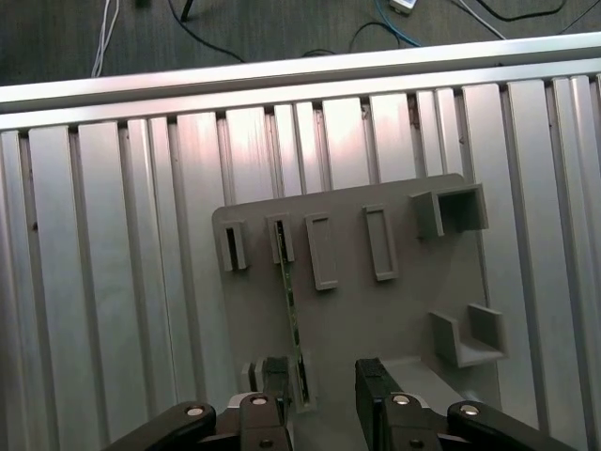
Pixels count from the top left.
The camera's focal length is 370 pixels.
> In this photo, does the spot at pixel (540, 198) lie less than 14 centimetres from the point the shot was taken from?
no
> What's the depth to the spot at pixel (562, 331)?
approx. 30.8 centimetres
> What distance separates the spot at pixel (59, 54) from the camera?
approx. 113.8 centimetres
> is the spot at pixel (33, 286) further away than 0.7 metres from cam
no
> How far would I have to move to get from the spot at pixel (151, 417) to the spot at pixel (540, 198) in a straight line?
approx. 36.6 centimetres
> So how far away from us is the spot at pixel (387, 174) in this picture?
approx. 30.6 centimetres
